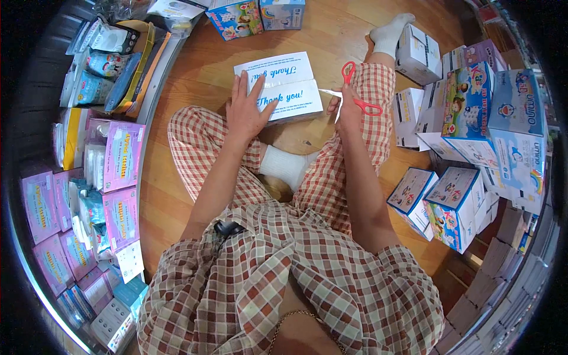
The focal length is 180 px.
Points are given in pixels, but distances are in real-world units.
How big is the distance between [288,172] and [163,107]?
20.47 inches

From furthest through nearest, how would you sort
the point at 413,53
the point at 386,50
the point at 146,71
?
the point at 386,50, the point at 413,53, the point at 146,71

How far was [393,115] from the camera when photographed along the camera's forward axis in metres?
0.530

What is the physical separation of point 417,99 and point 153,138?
0.904 m

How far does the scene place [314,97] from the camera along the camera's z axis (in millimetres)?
388

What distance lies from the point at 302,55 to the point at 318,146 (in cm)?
27.6

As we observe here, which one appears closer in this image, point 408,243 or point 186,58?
point 186,58

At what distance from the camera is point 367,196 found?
1.124 ft

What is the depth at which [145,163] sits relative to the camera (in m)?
0.553

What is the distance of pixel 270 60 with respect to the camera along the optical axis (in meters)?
0.371

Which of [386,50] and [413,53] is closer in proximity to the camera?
[413,53]

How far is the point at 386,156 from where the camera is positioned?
419 millimetres

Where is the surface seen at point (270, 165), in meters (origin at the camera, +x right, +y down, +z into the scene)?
(-0.043, -0.040, 0.490)

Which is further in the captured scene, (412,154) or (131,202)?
(412,154)

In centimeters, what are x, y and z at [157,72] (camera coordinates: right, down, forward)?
(-38.7, -32.3, 36.6)

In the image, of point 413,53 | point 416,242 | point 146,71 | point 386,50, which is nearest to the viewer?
point 146,71

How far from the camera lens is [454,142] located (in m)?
0.259

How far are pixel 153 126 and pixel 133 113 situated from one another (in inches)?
7.24

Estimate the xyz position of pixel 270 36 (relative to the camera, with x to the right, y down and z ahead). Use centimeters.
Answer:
(-5.6, -49.1, 47.3)

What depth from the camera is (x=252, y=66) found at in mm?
374

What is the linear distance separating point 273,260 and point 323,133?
45.6 centimetres

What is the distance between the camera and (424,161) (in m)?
0.551

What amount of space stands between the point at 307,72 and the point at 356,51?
0.301 meters
